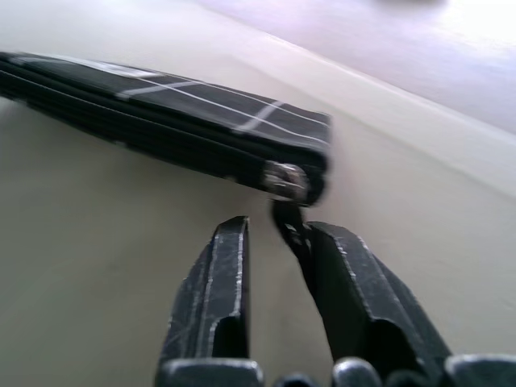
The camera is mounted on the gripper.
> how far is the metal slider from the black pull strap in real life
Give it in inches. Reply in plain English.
I get 0.7 inches.
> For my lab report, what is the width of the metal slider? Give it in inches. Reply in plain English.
Probably around 0.5 inches.
